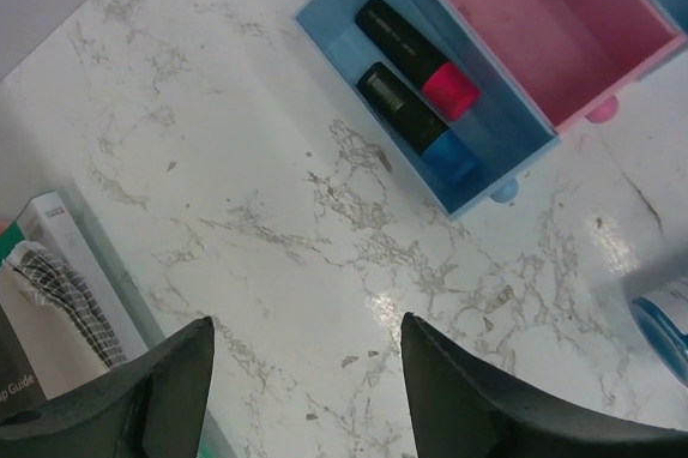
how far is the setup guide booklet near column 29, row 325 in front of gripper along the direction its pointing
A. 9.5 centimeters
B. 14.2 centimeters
B
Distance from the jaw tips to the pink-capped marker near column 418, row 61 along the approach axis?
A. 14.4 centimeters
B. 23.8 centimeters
B
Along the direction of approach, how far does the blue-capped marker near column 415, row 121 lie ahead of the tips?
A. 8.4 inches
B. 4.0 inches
A
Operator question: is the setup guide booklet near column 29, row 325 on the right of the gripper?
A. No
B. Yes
A
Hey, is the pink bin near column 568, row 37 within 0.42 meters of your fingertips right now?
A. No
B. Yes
B
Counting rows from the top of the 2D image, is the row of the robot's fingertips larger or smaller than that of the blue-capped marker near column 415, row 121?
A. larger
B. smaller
A
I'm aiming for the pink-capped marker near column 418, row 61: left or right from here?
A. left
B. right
B
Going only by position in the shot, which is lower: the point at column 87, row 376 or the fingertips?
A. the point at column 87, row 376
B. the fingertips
A
